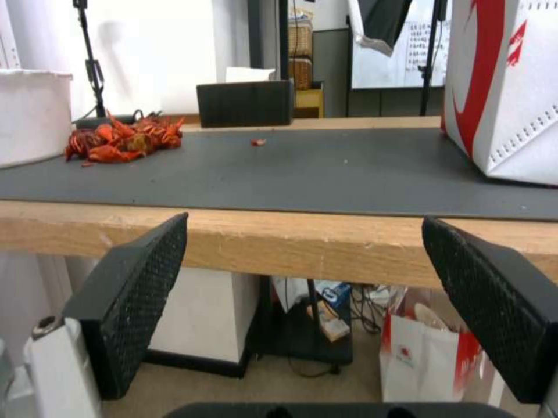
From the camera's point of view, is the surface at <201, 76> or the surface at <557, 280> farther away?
the surface at <201, 76>
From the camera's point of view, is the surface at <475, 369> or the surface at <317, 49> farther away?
the surface at <317, 49>
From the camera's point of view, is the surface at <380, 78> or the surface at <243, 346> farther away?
the surface at <380, 78>
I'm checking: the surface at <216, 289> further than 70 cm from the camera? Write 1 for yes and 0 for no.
1
